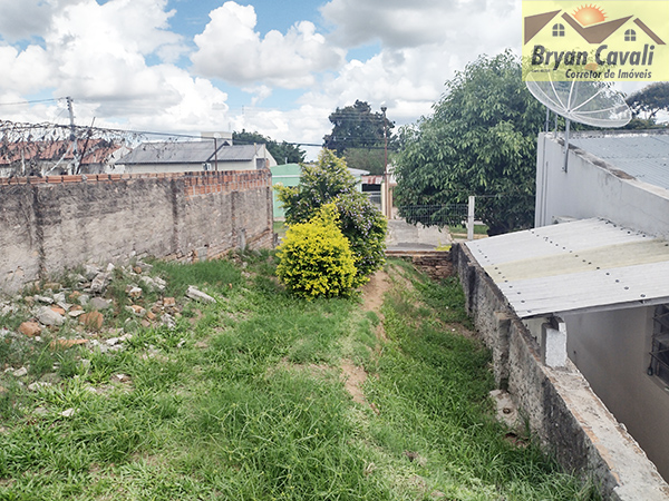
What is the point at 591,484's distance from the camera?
307 centimetres

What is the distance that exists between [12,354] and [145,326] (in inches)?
50.6

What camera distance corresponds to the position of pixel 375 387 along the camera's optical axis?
478cm

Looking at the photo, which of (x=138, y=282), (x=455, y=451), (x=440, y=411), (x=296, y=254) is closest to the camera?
(x=455, y=451)

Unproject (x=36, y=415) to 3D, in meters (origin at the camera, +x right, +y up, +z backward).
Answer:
(-2.05, -1.14, -3.33)

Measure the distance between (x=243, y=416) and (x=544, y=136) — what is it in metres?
8.50

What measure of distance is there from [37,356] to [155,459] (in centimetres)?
160

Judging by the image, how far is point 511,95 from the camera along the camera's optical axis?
12.8m

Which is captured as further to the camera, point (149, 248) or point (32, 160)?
point (149, 248)

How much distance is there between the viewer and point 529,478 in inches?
141

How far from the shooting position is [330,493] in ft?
9.25

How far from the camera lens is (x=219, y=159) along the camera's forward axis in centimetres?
2591

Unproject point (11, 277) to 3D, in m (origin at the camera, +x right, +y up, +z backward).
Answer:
(-3.33, -0.28, -5.00)

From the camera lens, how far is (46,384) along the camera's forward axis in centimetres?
365

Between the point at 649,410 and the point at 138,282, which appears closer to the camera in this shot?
the point at 649,410

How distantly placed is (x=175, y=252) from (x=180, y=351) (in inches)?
134

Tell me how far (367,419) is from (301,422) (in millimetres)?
703

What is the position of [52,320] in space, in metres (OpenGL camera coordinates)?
(-2.66, -0.66, -4.58)

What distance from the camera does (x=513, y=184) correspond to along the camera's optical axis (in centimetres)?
1254

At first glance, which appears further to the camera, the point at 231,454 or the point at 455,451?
the point at 455,451

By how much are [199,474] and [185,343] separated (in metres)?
2.02

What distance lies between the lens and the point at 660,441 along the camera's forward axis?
15.1 feet

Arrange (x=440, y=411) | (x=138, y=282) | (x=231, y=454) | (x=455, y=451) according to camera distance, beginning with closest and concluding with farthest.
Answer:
(x=231, y=454), (x=455, y=451), (x=440, y=411), (x=138, y=282)
